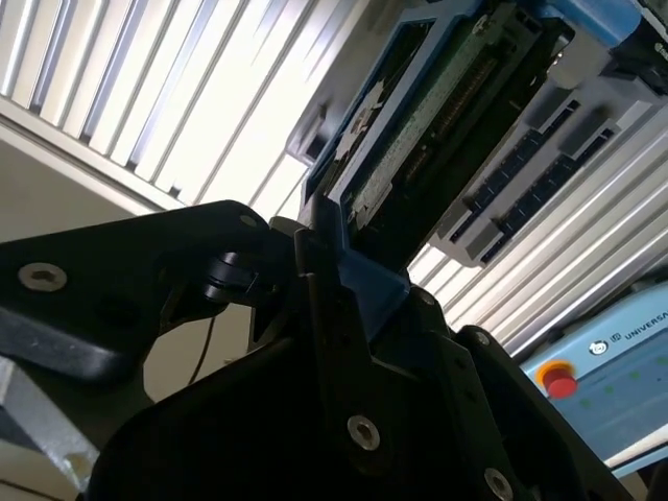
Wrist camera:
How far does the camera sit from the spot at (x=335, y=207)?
14.7 centimeters.

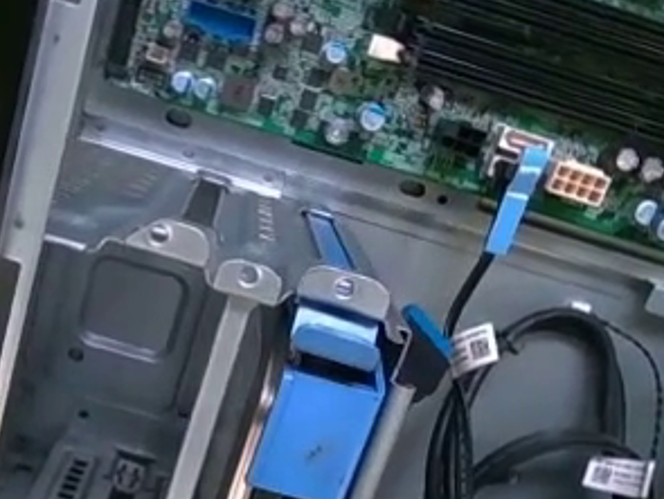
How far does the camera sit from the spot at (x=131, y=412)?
34.1 centimeters.

